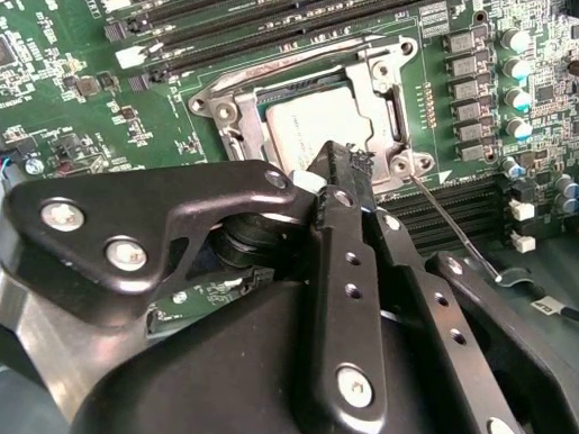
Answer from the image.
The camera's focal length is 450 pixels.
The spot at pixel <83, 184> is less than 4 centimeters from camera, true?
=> No.
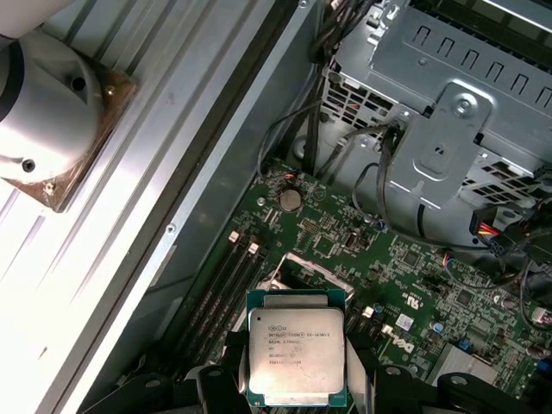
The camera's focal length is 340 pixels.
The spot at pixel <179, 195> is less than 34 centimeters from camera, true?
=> Yes.
